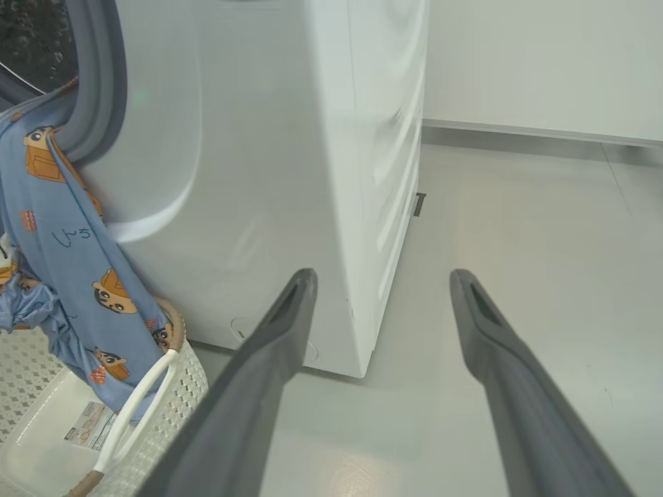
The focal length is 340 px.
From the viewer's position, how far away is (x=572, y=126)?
786mm

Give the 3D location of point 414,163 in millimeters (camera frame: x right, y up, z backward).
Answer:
(163, 168, -669)

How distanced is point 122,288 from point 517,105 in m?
0.892

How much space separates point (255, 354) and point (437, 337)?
0.486 metres

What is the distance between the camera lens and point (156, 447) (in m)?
0.358

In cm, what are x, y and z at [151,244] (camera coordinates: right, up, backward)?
(-17.6, 0.3, -34.9)

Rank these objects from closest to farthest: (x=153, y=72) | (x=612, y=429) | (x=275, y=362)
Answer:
(x=275, y=362) → (x=153, y=72) → (x=612, y=429)

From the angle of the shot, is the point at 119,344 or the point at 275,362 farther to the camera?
the point at 119,344

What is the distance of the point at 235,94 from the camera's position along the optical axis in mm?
211

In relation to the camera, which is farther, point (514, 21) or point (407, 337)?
point (514, 21)

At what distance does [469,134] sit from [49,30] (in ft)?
3.217

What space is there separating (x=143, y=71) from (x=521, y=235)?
0.673m

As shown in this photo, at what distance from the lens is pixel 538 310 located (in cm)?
52.3

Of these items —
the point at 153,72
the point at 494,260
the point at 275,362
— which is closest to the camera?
the point at 275,362

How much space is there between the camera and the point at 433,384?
0.454 m

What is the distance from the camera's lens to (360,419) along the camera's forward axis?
43.2 cm

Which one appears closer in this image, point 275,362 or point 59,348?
point 275,362

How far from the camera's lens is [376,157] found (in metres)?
0.342

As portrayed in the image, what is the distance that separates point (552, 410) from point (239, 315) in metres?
0.384

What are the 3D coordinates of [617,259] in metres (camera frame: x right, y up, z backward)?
(0.545, -0.019, -0.581)

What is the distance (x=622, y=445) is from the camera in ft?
1.165

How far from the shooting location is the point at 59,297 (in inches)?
14.54

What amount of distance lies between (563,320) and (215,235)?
53.2 cm
